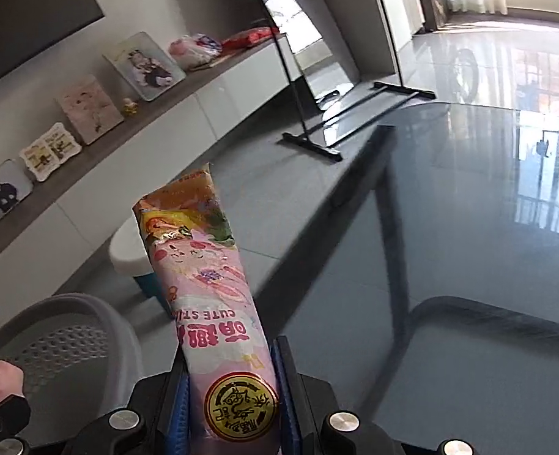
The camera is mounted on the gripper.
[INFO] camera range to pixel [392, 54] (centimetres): 163.5
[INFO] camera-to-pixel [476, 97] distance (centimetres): 138.5
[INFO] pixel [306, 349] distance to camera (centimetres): 24.3
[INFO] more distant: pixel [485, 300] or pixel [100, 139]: pixel [100, 139]
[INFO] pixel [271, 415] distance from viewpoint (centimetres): 9.4
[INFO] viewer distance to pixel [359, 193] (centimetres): 35.4
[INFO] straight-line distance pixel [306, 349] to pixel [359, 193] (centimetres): 17.0
